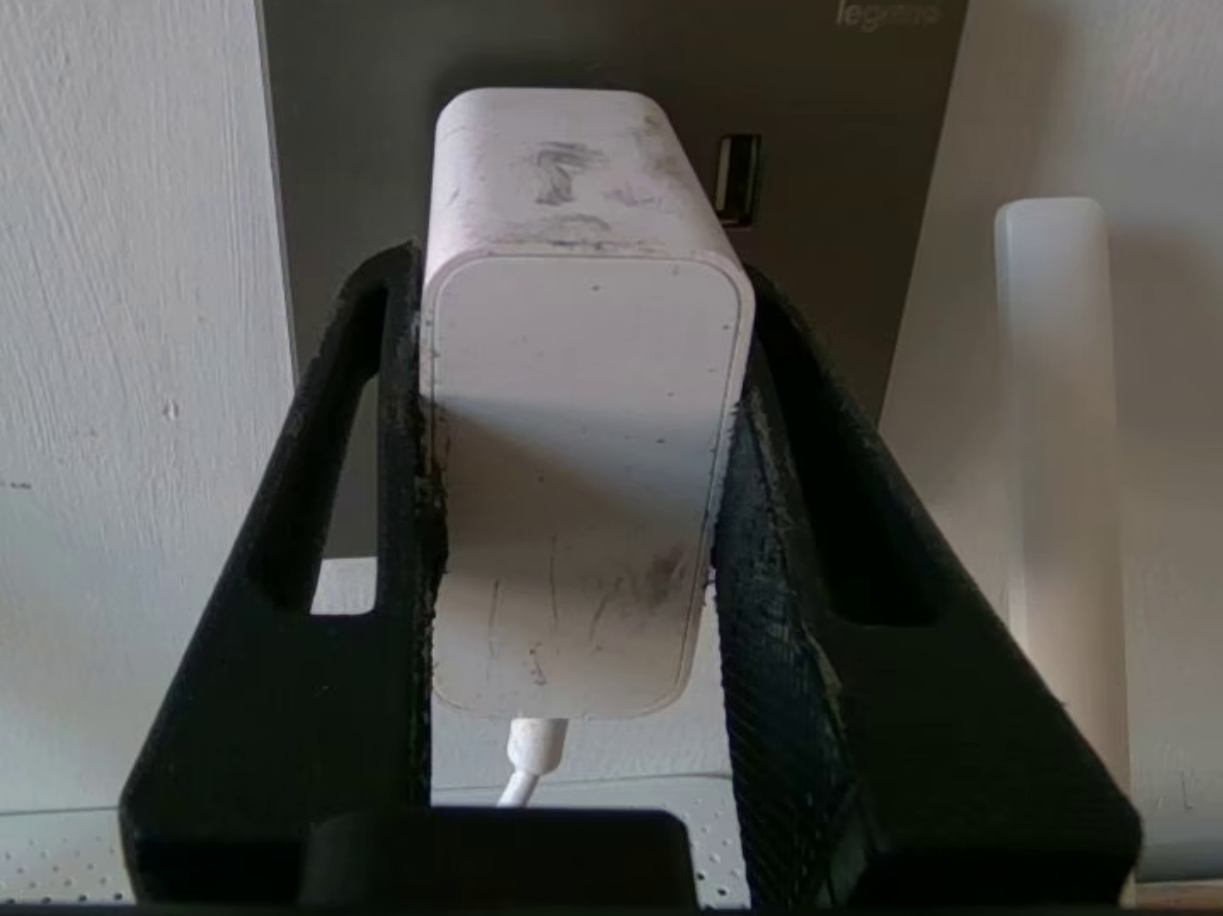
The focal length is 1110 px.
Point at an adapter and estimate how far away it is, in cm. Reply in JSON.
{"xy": [585, 389], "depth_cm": 10.4}
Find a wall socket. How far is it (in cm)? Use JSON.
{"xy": [838, 150], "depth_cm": 14.3}
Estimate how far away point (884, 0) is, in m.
0.133
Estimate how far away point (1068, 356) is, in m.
0.155
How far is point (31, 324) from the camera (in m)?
0.160
